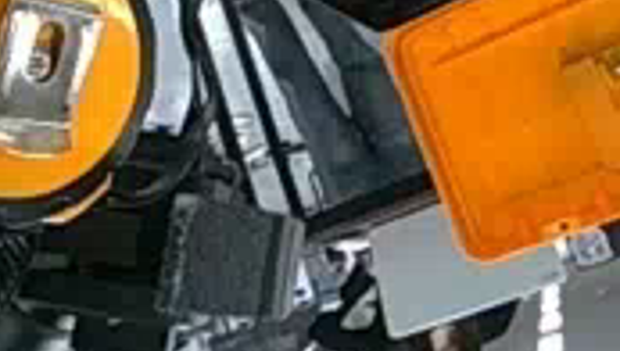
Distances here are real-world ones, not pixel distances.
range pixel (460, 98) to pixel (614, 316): 8037mm
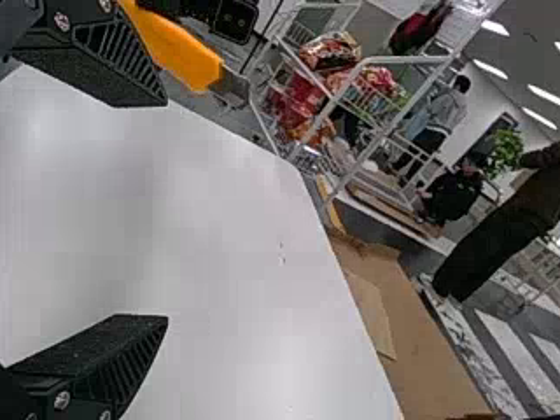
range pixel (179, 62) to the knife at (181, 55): 5mm
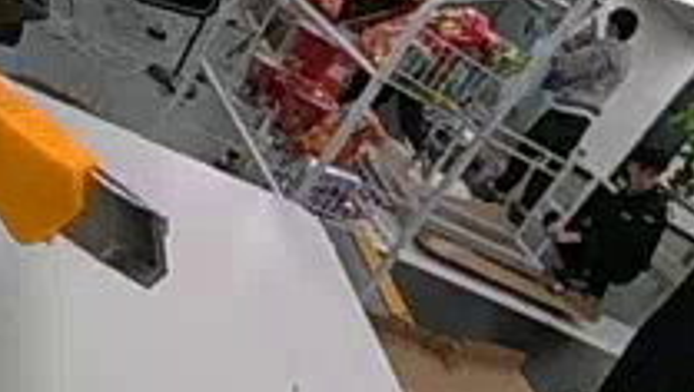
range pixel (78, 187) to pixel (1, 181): 21mm
